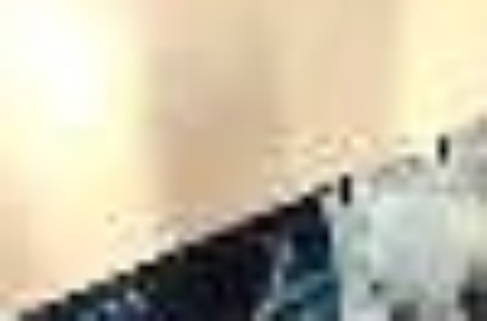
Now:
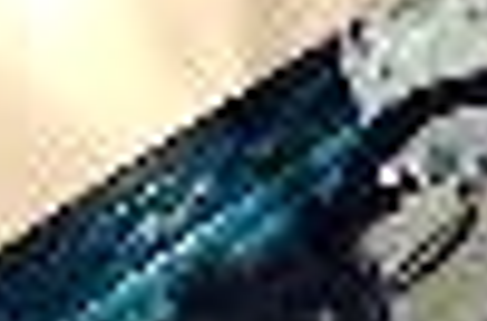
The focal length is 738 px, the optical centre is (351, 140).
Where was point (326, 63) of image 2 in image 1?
[311, 209]
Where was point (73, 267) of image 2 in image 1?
out of view
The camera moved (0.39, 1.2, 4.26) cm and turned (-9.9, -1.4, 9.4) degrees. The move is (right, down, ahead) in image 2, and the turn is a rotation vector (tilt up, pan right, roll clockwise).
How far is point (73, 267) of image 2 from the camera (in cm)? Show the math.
Match in image 1: out of view, so can't triangulate
Estimated depth ~ 43.5 cm
